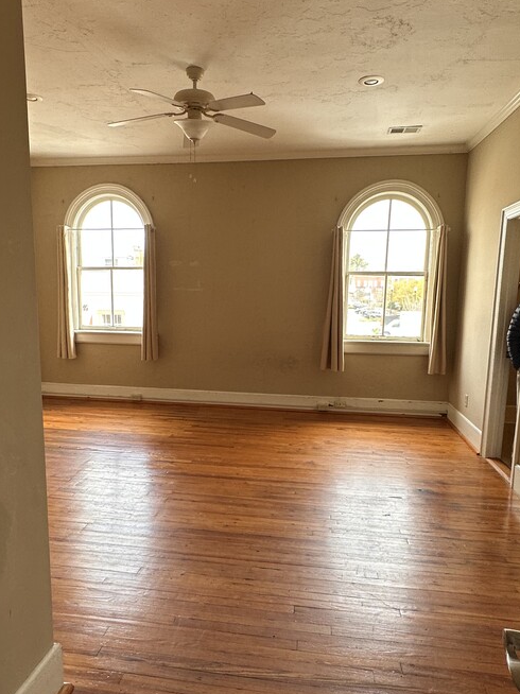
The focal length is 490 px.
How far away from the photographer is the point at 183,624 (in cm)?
204

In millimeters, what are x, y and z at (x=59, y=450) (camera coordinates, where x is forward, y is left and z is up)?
(4285, 1811, -939)

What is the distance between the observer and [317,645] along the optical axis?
195 centimetres

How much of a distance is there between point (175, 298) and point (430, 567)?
4426mm

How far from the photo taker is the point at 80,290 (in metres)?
6.38

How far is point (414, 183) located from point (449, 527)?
3976mm

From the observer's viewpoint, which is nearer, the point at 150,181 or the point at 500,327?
the point at 500,327

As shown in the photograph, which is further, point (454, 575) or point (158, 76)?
point (158, 76)

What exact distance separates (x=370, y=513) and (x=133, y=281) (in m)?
4.30

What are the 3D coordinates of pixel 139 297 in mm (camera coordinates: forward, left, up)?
(6300, 1563, 626)

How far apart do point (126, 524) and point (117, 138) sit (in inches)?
160

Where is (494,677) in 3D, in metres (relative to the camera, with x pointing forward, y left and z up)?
(1.82, -0.88, -1.25)

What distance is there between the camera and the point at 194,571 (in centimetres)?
246

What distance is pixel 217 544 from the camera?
274cm

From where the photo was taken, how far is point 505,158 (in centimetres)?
432

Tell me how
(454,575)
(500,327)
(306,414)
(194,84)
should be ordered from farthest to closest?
(306,414) → (500,327) → (194,84) → (454,575)

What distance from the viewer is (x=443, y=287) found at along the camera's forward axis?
556 centimetres

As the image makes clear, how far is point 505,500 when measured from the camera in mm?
3536

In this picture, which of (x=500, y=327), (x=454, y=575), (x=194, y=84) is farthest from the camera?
(x=500, y=327)

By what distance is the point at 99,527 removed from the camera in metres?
2.88

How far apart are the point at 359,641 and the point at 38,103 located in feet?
14.9

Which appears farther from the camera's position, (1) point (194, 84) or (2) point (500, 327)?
(2) point (500, 327)

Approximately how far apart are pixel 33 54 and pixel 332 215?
11.4 feet
